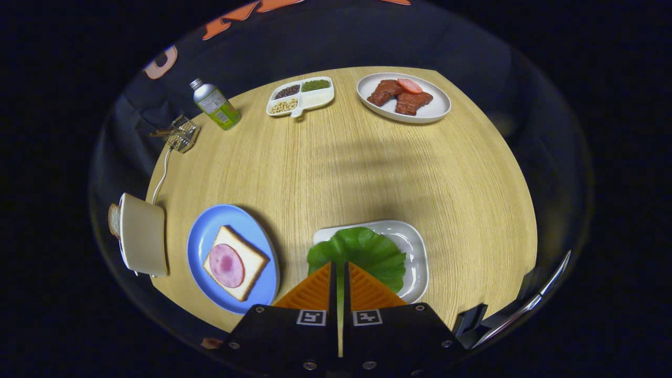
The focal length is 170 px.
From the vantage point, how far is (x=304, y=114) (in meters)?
0.322

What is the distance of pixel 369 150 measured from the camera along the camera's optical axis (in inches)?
10.44

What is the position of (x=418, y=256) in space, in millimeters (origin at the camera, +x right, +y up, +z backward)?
(103, -92, -197)

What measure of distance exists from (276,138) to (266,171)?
85 mm

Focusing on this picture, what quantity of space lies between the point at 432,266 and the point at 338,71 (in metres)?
0.603

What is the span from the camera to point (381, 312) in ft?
0.214

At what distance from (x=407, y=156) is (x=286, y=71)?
0.552 meters

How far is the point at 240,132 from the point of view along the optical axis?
0.333 metres

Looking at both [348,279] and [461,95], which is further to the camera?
[461,95]

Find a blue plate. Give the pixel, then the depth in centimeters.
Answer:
(210, 230), 23.6 centimeters

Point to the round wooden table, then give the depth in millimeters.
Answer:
(342, 168), 260 millimeters

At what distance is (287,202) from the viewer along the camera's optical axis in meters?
0.251

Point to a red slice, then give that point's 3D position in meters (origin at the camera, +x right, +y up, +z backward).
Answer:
[410,85], at (0.157, 0.281, -0.283)

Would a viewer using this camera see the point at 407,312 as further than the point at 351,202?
No

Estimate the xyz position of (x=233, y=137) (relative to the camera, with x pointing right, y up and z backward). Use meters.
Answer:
(-0.253, 0.160, -0.331)

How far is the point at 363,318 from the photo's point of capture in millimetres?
61

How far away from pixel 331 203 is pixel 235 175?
0.660 feet

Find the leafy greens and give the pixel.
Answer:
(362, 250)

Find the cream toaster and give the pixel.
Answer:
[143,239]

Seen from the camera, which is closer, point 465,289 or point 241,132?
point 465,289

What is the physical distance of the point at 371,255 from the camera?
161 millimetres

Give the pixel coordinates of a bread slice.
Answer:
[114, 220]

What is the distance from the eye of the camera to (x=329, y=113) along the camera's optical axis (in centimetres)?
31.2
